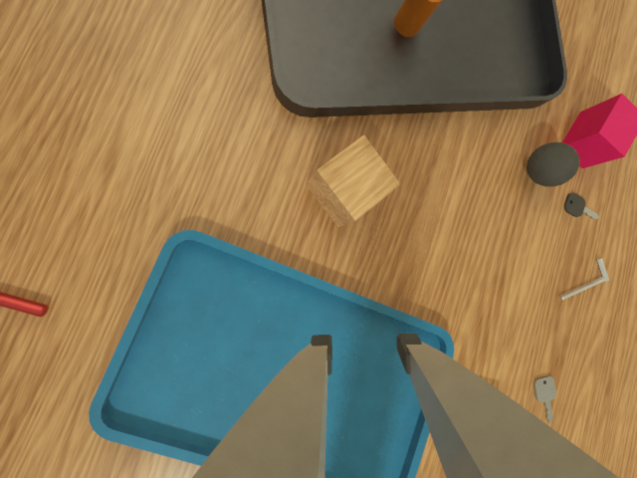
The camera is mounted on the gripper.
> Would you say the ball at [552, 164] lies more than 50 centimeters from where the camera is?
no
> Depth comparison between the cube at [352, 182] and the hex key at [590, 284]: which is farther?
That would be the hex key.
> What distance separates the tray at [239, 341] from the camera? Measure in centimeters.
Around 27.9 centimeters.
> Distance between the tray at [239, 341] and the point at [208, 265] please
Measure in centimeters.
They're about 6.6 centimeters apart.
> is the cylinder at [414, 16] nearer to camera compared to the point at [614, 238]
yes
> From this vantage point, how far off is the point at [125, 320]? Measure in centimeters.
Approximately 26.5 centimeters.
